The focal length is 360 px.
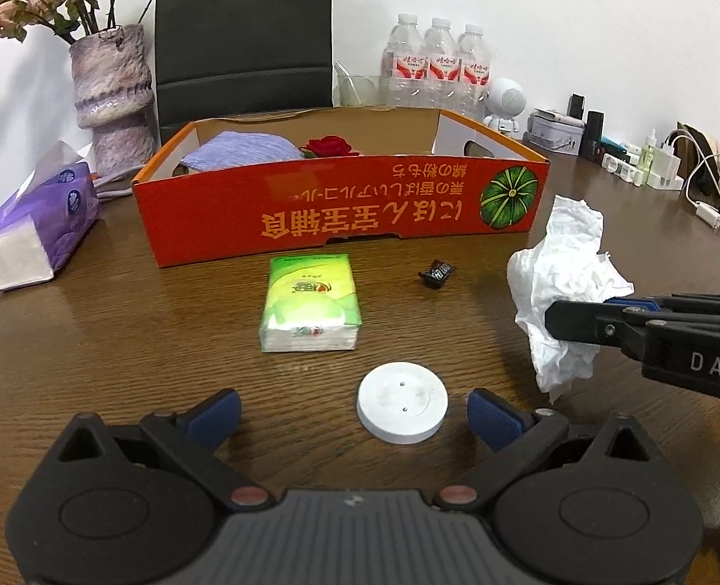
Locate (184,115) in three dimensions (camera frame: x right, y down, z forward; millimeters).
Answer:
(-250, -256, 424)

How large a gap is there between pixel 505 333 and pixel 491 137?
9.73 inches

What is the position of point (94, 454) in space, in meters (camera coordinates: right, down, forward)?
(-0.073, 0.044, 0.070)

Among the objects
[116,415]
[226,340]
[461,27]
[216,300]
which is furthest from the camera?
[461,27]

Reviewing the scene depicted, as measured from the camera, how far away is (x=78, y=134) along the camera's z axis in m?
0.47

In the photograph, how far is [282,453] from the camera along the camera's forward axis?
0.460 feet

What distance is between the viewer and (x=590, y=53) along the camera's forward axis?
0.56 meters

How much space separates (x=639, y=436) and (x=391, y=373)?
0.374ft

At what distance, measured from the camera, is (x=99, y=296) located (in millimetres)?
219

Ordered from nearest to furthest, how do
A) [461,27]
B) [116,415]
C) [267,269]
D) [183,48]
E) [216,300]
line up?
[116,415], [216,300], [267,269], [183,48], [461,27]

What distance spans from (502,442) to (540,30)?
2.647ft

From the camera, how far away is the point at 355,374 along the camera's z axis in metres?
0.18

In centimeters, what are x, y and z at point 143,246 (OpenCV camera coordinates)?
(-19.2, -4.2, 27.6)

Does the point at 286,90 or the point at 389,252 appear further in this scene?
the point at 286,90

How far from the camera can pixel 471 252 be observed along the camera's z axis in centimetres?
27.4

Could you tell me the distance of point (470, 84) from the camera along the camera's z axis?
0.54 m

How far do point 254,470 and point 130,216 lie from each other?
12.83 inches

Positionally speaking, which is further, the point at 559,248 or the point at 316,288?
the point at 316,288

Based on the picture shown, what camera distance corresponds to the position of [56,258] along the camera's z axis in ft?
0.77

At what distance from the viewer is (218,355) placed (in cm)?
18.3

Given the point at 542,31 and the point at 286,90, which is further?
the point at 542,31

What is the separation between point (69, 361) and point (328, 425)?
0.17 metres

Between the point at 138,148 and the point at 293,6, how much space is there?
12.46 inches
